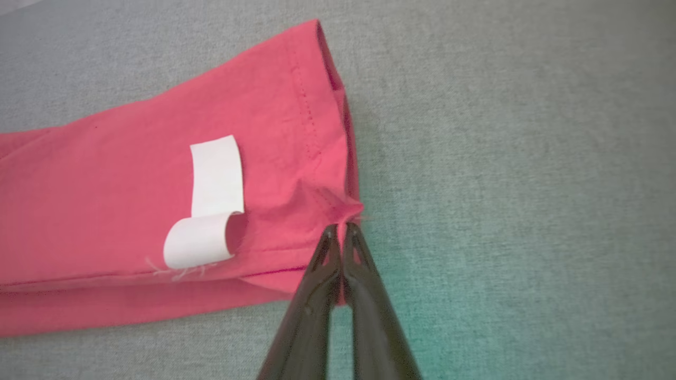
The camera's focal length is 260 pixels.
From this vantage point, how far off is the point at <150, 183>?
Roughly 14.0 cm.
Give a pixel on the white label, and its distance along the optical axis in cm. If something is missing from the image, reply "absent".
<211, 200>, 13.1 cm
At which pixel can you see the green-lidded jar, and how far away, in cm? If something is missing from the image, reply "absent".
absent
